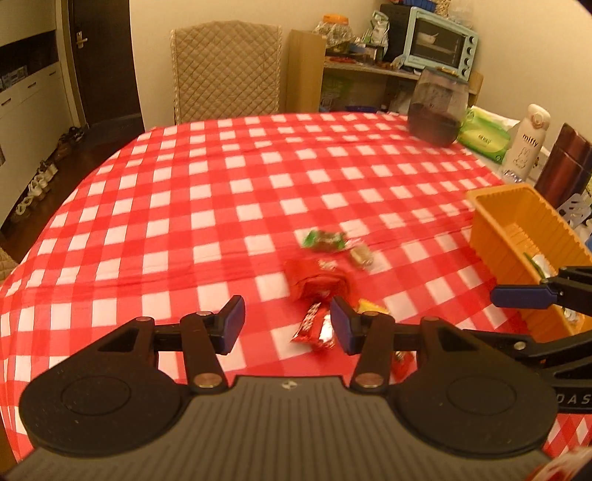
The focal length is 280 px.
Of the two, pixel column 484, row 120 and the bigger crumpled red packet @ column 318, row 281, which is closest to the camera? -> The bigger crumpled red packet @ column 318, row 281 is nearer.
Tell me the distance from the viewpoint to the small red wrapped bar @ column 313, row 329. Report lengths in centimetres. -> The depth is 21 centimetres.
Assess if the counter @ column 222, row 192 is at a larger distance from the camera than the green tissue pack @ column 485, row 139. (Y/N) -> N
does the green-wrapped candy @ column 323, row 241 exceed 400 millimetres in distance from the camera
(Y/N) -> N
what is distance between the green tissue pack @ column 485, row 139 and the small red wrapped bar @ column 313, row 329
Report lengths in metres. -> Estimated: 0.62 metres.
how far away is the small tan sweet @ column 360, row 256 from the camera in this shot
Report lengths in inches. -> Somewhere near 11 inches.
